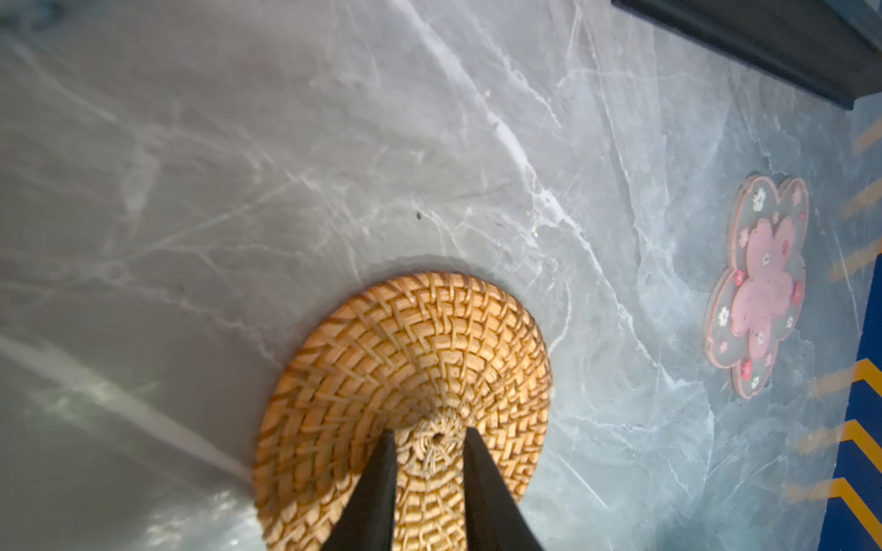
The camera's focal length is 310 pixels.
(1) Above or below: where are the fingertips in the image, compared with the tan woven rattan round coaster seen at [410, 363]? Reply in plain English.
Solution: The fingertips appear below the tan woven rattan round coaster seen at [410, 363] in the image.
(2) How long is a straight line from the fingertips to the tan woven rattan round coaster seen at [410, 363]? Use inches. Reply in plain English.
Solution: Right now, the tan woven rattan round coaster seen at [410, 363] is 1.0 in from the gripper tips.
